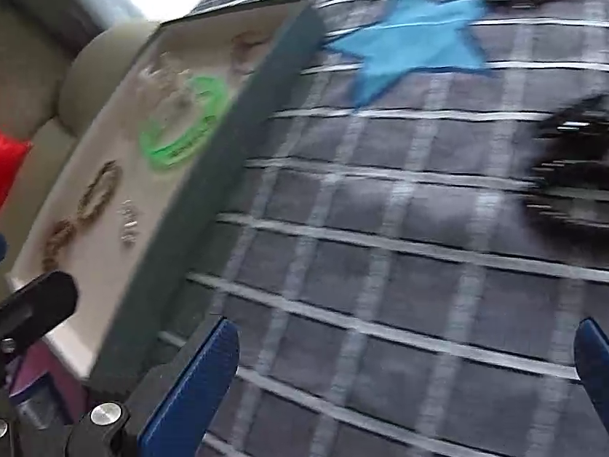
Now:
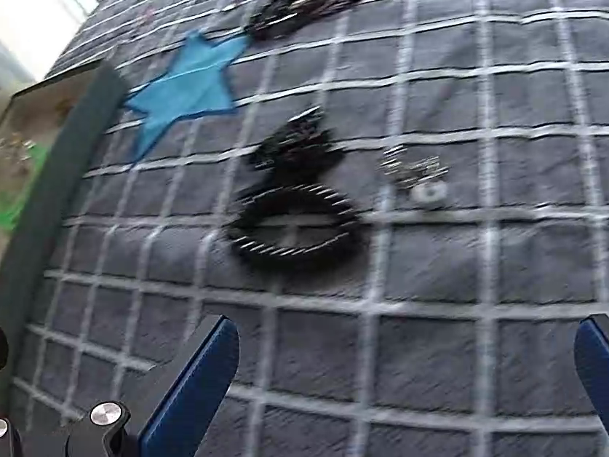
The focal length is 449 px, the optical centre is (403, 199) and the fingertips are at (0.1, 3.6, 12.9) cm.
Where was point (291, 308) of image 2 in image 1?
[601, 281]
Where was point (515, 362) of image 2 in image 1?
out of view
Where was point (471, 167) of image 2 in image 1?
out of view
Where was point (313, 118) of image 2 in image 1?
[601, 95]
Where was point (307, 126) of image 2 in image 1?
[598, 102]
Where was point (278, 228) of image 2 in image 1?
[569, 200]
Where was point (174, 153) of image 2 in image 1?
[415, 106]
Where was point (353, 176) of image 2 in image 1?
out of view
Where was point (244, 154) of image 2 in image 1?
[520, 119]
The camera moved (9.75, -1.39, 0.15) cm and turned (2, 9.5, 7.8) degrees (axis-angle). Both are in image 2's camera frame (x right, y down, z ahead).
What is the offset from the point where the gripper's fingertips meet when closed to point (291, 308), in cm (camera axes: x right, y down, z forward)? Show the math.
In image 1: (601, 281)
Lens distortion: too large to triangulate
Estimated depth ≈ 17.3 cm
Right of the camera ≈ -4.5 cm
Down from the camera ≈ 4.4 cm
From the fingertips = (right, down, depth) - fingertips = (-4.5, 4.4, 17.3) - (0.1, 3.6, 12.9) = (-4.6, 0.8, 4.4) cm
Between the fingers? no
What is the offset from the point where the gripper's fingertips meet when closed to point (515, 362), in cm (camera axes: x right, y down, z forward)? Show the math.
In image 1: out of view, so can't triangulate
Estimated depth ≈ 14.2 cm
Right of the camera ≈ 3.8 cm
Down from the camera ≈ 5.5 cm
From the fingertips = (right, down, depth) - fingertips = (3.8, 5.5, 14.2) - (0.1, 3.6, 12.9) = (3.7, 1.9, 1.3) cm
Between the fingers? no
